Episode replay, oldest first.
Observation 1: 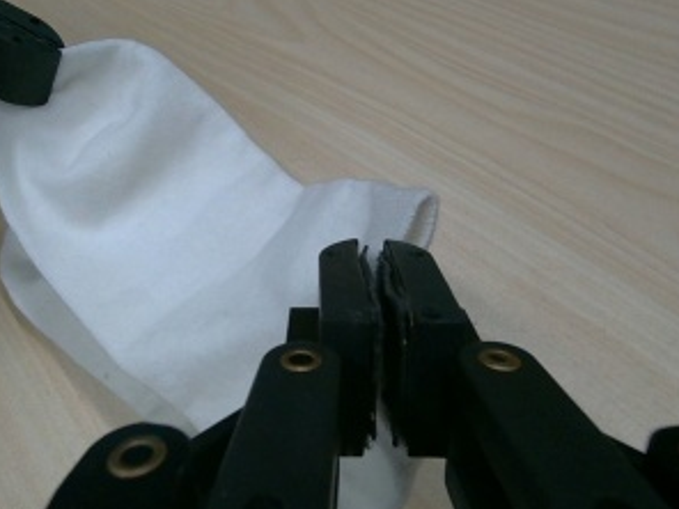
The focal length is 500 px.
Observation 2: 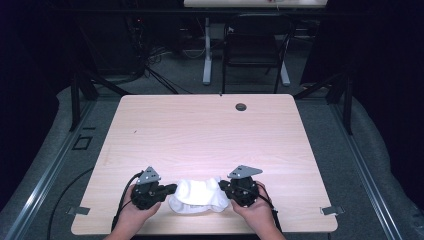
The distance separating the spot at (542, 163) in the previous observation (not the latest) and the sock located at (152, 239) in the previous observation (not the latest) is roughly 15.8 centimetres.
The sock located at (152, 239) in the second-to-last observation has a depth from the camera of 17.0 centimetres.
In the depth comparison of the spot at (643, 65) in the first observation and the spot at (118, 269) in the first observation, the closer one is the spot at (118, 269) in the first observation.
